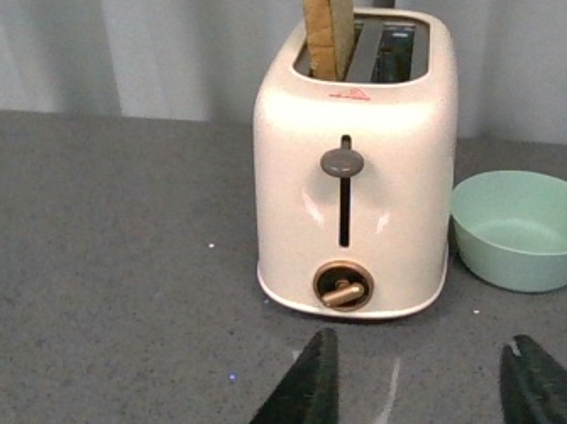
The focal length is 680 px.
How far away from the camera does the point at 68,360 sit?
1.480 feet

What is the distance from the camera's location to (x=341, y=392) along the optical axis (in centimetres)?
41.4

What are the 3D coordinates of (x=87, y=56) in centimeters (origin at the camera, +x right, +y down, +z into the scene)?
(-21.3, -17.1, 76.8)

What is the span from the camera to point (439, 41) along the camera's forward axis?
0.473m

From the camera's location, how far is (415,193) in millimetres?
398

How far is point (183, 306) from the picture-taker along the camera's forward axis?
1.616 feet

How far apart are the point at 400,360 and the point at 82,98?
0.529 m

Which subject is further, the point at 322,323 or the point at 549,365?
the point at 322,323

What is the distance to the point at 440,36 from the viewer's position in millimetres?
487

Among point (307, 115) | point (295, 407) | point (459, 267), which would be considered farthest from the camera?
point (459, 267)

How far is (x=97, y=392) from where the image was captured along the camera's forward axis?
42.6 centimetres

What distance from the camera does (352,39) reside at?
50.2 cm

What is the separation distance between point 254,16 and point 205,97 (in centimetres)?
11.2

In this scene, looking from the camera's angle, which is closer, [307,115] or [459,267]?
[307,115]

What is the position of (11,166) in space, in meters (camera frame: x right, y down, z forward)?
(-0.267, -0.045, 0.697)

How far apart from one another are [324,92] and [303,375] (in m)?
0.321

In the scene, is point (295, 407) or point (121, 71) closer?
point (295, 407)

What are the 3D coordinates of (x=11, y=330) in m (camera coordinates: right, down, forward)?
(-0.184, 0.081, 0.482)

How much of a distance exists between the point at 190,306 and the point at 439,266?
179 mm

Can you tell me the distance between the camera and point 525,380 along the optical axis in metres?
0.084

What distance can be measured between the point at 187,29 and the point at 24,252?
0.946 ft

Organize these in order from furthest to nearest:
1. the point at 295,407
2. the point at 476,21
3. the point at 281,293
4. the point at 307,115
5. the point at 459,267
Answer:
the point at 476,21 → the point at 459,267 → the point at 281,293 → the point at 307,115 → the point at 295,407

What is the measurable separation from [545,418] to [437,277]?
15.21 inches
